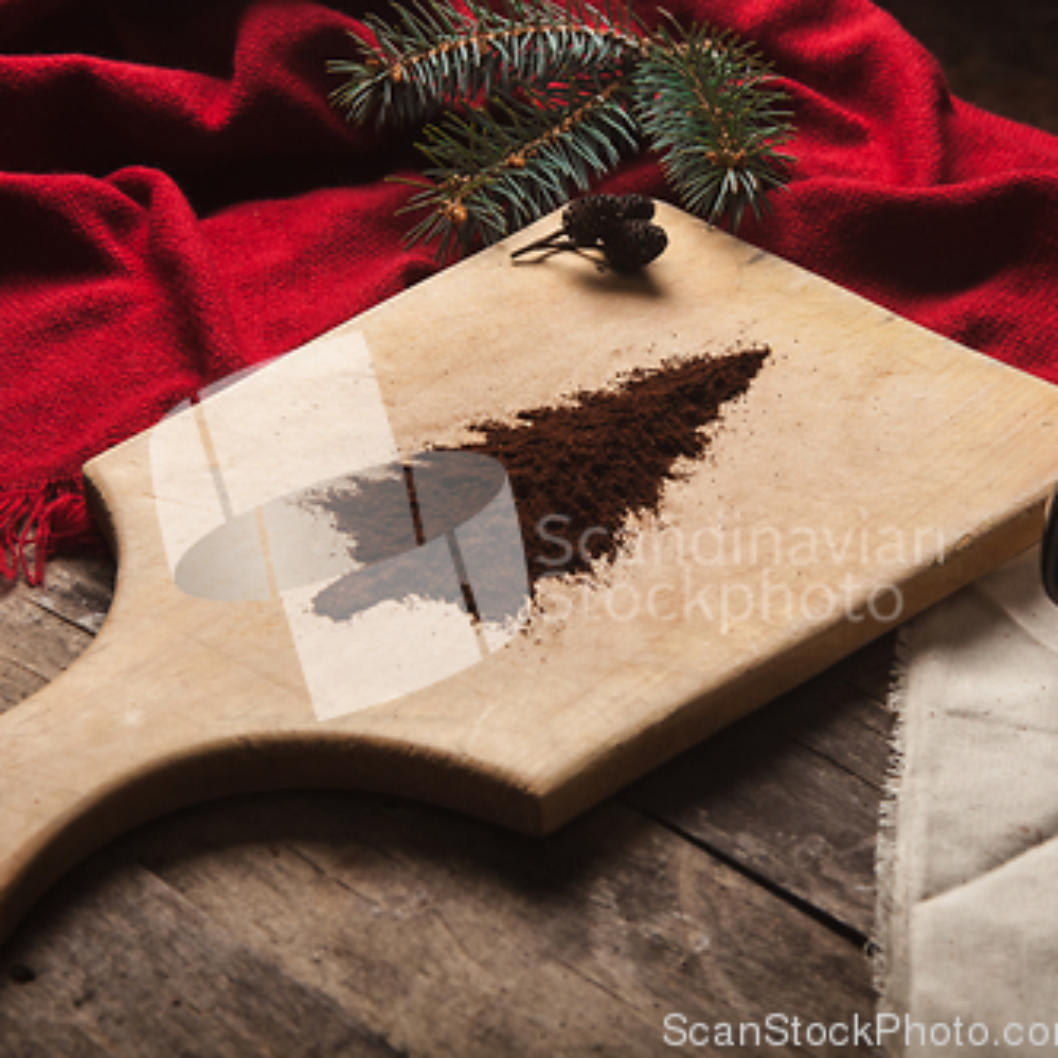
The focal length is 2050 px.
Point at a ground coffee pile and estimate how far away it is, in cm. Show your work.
Pixel: (544, 484)
Edge pixels: (316, 598), (767, 357)
Size in pixels = √((767 - 316)² + (598 - 357)²) = 511 px
Physical size ≈ 15.7 cm
Depth = focal length · physical size / size in pixels = 2050 · 15.7 / 511 = 63.0 cm
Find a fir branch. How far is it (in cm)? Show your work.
Pixel: (519, 160)
Edge pixels: (408, 239), (627, 93)
Size in pixels = √((627 - 408)² + (239 - 93)²) = 263 px
Physical size ≈ 9.8 cm
Depth = focal length · physical size / size in pixels = 2050 · 9.8 / 263 = 76.4 cm
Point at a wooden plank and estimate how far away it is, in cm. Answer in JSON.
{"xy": [490, 703], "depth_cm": 56.5}
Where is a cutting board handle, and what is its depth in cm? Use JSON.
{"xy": [39, 789], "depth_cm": 53.9}
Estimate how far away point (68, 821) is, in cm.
53.4
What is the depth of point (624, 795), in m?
0.568
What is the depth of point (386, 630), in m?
0.586
